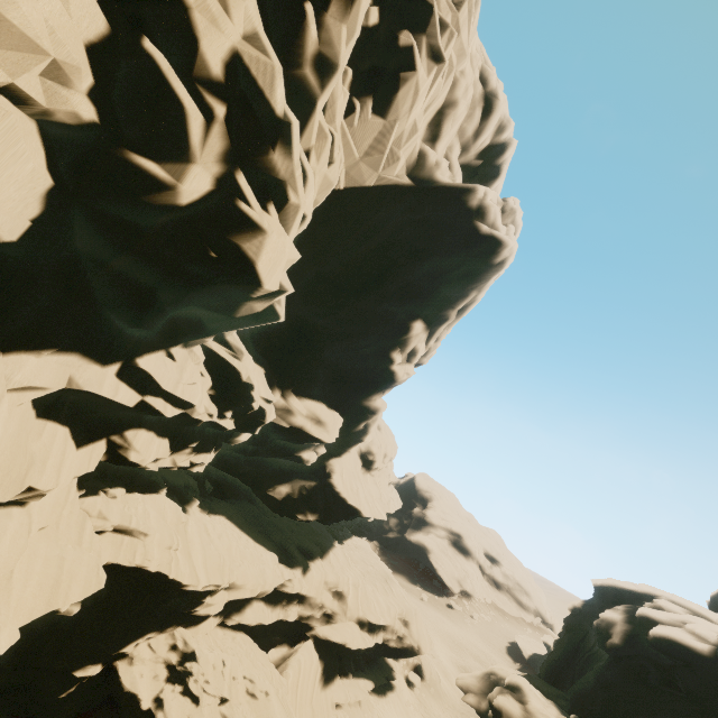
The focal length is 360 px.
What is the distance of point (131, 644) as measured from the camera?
1648 cm

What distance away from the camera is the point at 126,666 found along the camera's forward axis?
634 inches

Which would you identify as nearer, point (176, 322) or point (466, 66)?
point (176, 322)

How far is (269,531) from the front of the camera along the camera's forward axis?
99.4ft

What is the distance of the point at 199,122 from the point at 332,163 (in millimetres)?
8582

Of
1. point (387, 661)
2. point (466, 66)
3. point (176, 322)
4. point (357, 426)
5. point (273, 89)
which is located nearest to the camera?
point (273, 89)

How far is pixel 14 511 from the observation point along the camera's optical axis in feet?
29.9

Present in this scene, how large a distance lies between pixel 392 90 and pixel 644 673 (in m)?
37.5

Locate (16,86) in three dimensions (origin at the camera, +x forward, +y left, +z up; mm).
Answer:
(4879, 4658, 3697)

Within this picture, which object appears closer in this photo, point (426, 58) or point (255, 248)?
point (255, 248)

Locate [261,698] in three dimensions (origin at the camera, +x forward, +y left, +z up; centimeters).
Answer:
(1762, 476, -1666)

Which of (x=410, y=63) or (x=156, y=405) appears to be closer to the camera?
(x=156, y=405)

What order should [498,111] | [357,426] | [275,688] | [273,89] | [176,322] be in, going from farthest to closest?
[357,426] → [498,111] → [275,688] → [176,322] → [273,89]

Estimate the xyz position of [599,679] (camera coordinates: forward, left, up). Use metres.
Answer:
(24.27, -16.27, -21.65)

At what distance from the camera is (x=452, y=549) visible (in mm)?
77625

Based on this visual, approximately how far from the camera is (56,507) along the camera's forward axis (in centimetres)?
1070

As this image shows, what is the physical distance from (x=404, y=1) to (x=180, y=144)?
15.4 metres

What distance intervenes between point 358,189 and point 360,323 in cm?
951

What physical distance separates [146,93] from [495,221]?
23.9 m

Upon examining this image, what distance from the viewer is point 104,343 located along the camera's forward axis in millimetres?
9906

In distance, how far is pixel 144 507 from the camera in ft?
52.7

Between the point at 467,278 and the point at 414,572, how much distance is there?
66.3 meters

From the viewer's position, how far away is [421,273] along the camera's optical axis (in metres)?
26.2
